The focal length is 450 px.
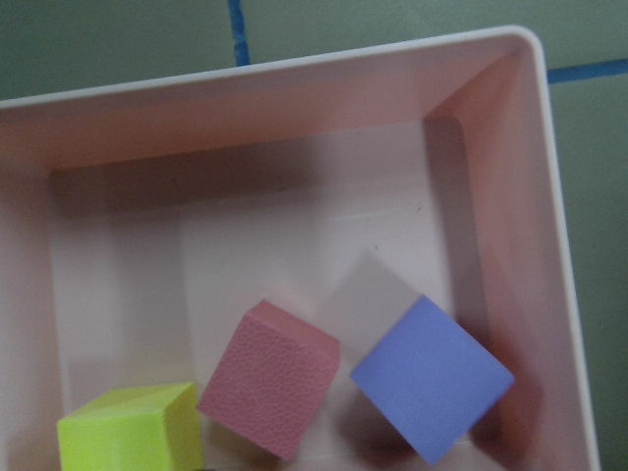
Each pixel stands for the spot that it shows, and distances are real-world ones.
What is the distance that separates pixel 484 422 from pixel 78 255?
308 millimetres

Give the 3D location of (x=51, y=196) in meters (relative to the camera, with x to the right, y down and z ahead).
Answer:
(-0.193, -0.027, 0.332)

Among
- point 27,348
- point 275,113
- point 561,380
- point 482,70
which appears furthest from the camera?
point 27,348

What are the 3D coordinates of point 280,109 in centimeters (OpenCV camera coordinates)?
(-2.1, -7.5, 27.3)

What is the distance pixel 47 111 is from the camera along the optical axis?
0.24 metres

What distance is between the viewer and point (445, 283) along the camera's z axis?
31.4 centimetres

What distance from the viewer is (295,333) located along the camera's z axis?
0.887 feet

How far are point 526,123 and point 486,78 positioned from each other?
0.04 meters

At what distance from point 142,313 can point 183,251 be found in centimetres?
5.3

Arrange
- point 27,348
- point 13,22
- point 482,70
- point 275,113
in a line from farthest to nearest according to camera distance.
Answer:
point 13,22 → point 27,348 → point 275,113 → point 482,70

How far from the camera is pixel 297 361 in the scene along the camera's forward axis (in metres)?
0.26

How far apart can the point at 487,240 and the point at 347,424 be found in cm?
15.7

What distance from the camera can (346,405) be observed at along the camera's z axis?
12.34 inches

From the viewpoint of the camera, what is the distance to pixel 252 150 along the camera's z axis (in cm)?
32.6

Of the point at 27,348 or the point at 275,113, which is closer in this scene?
the point at 275,113

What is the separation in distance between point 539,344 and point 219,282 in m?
0.21

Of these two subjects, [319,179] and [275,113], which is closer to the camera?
[275,113]

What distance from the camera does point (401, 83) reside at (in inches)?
10.10

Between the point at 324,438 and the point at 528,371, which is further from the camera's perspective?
the point at 324,438

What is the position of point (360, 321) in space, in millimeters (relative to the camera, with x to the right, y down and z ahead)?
(31, 61, 315)

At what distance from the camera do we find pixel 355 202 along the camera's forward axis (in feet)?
1.05

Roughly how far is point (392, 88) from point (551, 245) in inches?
4.80

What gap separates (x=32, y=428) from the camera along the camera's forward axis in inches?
11.60
